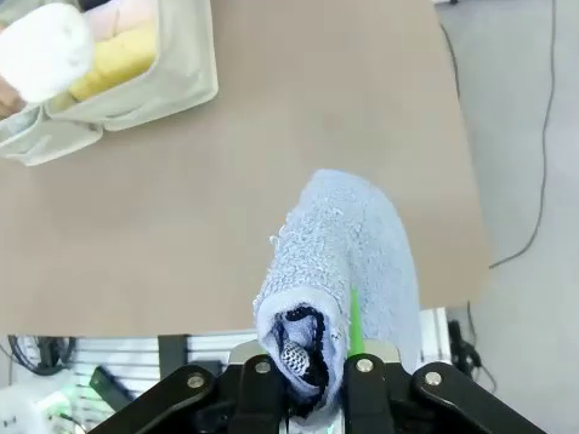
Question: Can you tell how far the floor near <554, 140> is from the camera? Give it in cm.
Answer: 123.5 centimeters

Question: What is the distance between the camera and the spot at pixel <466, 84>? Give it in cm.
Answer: 132.5 centimeters

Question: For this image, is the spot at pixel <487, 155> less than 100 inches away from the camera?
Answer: yes

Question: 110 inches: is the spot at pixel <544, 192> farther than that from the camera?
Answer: no

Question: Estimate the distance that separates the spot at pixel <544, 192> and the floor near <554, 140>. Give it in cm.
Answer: 17.5 centimeters

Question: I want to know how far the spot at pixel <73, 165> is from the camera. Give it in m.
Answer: 0.714 meters

